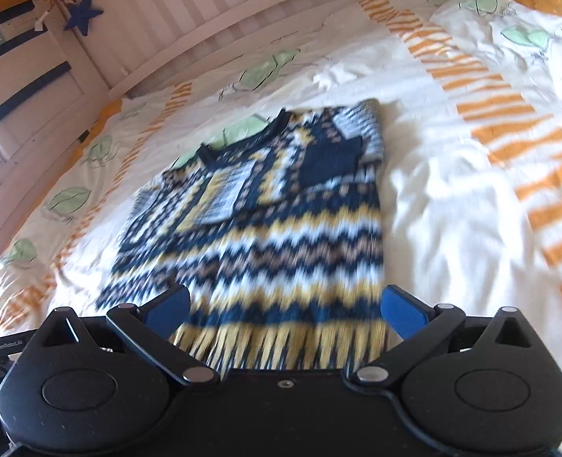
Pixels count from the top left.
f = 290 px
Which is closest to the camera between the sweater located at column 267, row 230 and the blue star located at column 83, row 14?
the sweater

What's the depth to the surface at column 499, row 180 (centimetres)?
19.6cm

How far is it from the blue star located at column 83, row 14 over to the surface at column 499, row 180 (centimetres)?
174.5cm

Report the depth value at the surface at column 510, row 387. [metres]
0.041m

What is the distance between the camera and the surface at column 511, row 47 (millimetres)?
321mm

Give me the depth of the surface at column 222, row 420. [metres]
0.045m

